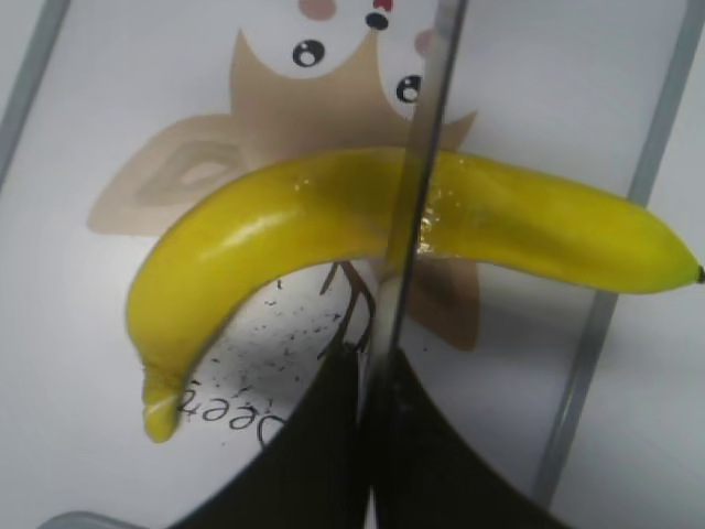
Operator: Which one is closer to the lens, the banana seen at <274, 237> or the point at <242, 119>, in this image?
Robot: The banana seen at <274, 237>
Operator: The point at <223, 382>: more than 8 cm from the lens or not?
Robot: Yes
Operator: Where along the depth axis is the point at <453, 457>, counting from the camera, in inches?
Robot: ~3.0 in
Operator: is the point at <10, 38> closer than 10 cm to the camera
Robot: No
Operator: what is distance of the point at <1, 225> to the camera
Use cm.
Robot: ~18.1 cm
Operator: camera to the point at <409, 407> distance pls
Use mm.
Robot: ~91 mm
